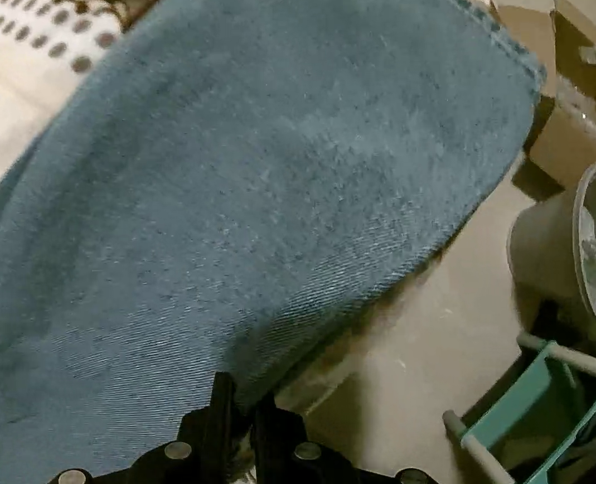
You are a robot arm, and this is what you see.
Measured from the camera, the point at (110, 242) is 117 mm away.
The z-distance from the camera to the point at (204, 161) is 118 mm.
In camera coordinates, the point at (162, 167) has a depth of 117 mm.
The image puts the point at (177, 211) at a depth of 117 mm.
